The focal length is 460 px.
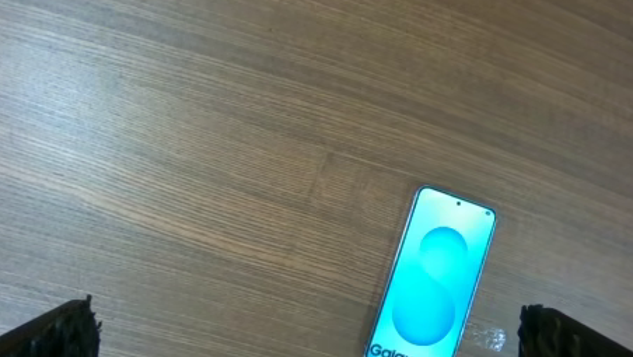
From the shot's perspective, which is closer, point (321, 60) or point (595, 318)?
point (321, 60)

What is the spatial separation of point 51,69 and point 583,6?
1.457ft

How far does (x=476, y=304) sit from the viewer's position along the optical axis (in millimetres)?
373

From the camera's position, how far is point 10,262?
1.067 ft

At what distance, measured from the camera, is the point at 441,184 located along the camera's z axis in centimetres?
37.2

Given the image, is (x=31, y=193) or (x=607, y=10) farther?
(x=607, y=10)

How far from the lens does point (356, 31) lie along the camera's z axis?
0.366 m

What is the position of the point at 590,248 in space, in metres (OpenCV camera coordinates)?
(0.236, 0.060, 0.389)

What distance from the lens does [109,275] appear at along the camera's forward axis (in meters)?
0.335

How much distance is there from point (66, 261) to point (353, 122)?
0.239 metres

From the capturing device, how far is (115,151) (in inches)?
13.30

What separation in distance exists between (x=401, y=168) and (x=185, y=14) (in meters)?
0.208

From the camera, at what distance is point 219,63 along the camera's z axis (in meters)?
0.351

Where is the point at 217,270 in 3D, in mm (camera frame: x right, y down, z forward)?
(-75, 70, 345)

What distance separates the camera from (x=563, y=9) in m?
0.392

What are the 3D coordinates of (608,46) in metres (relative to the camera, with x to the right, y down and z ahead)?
(0.260, -0.117, 0.397)

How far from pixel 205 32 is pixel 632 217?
395 mm

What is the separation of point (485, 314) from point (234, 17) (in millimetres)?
313

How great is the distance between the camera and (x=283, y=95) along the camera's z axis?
0.357 m

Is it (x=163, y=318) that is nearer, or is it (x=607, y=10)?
(x=163, y=318)

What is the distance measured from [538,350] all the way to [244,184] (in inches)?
10.91
